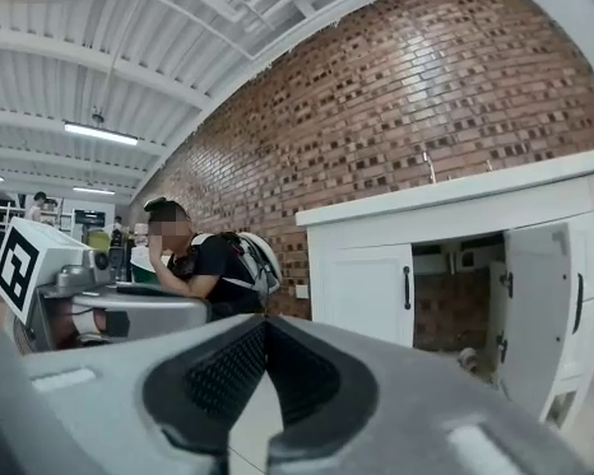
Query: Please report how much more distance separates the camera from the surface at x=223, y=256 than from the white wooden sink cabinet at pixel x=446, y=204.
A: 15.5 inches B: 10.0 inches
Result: A
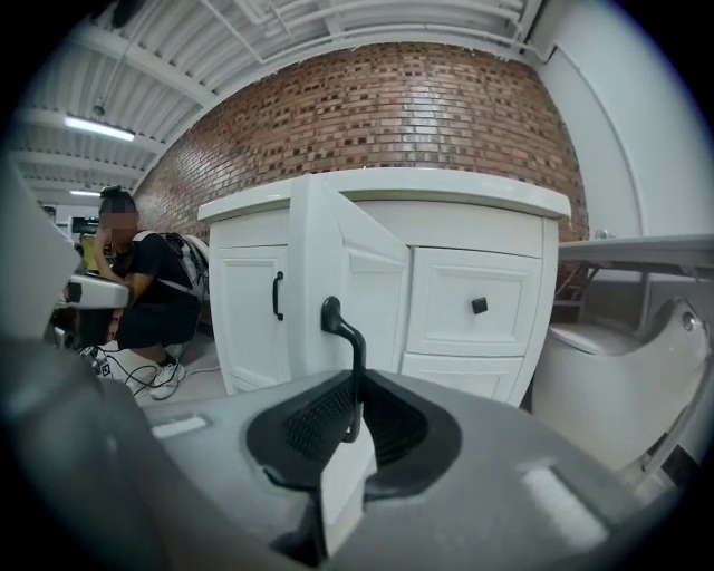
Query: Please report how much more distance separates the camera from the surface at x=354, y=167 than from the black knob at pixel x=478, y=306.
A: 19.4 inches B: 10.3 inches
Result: A
